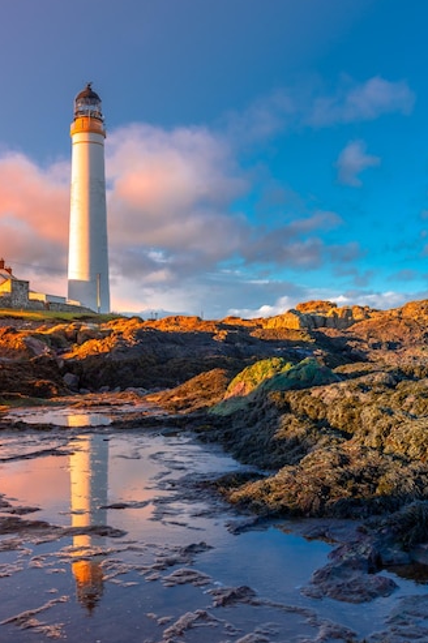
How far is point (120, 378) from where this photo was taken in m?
23.0

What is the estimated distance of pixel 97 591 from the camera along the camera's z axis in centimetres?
405

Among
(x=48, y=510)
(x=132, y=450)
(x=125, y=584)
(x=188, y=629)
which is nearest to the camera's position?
(x=188, y=629)

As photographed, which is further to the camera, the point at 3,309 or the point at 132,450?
the point at 3,309

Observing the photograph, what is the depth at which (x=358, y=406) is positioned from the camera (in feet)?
30.2

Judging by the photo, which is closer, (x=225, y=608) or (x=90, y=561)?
(x=225, y=608)

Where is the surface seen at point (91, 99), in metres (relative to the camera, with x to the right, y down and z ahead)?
(-10.16, -18.46, 49.20)

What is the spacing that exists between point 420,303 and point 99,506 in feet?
163

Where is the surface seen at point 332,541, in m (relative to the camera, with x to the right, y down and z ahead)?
(1.07, 2.00, 5.34)

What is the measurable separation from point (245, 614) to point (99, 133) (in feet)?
159

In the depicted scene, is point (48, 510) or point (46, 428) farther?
point (46, 428)

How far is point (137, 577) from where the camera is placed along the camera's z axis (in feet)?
14.2

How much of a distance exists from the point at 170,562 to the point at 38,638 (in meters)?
1.44

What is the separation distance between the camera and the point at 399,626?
139 inches

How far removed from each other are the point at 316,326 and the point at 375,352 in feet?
42.6

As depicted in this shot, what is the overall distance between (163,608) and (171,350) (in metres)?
24.5

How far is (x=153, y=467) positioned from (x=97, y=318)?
3767cm

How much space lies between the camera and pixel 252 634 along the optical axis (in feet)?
11.3

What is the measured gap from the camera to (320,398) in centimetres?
1005

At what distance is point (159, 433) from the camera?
12.1 m

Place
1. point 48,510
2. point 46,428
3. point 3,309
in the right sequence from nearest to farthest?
point 48,510, point 46,428, point 3,309

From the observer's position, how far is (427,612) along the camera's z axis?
3752 millimetres

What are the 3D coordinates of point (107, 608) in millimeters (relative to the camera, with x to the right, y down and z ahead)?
(-687, 1856, 3784)
